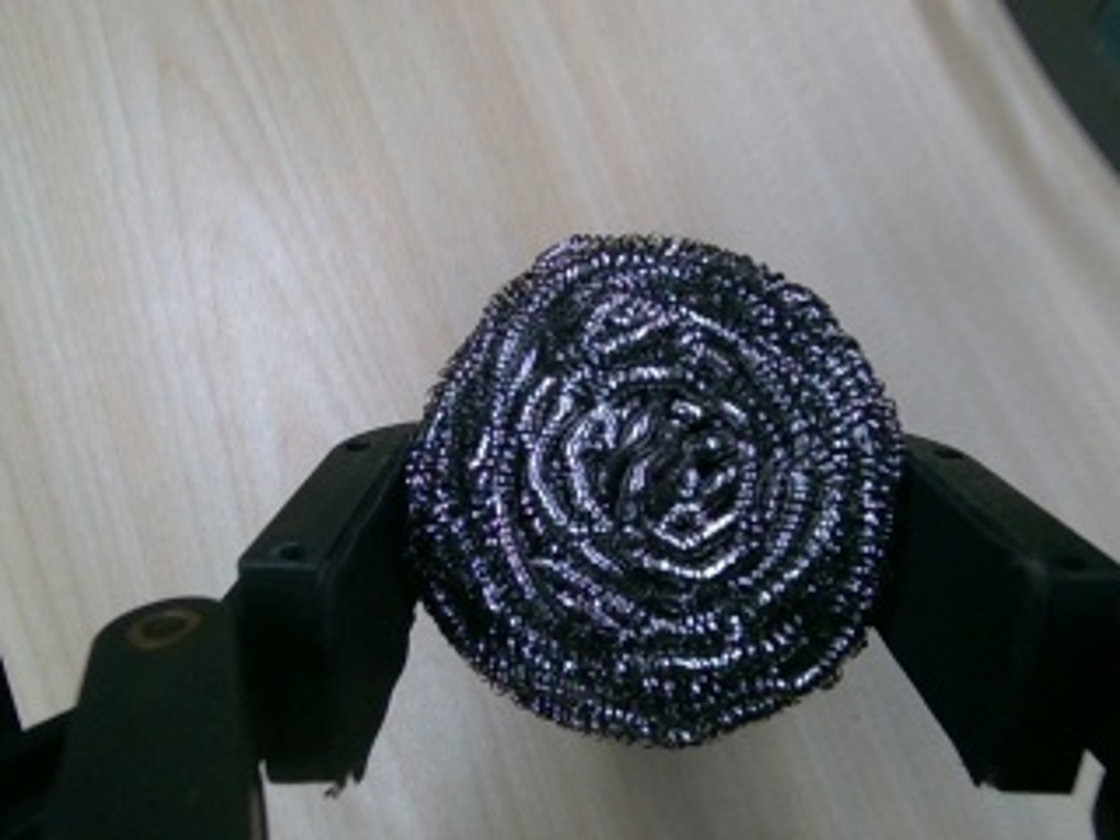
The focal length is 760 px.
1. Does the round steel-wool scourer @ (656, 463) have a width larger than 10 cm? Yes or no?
no
